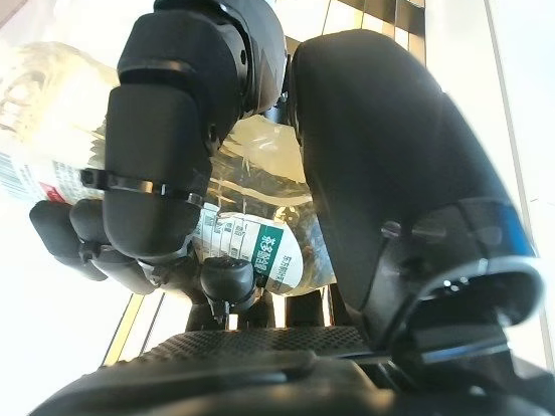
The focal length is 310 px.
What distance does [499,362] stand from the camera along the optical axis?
0.046 meters

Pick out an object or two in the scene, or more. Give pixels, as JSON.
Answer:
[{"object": "bottle", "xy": [21, 108]}]

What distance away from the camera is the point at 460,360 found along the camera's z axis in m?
0.046

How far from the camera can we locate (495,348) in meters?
0.046

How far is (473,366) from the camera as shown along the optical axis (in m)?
0.046

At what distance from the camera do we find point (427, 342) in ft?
0.157
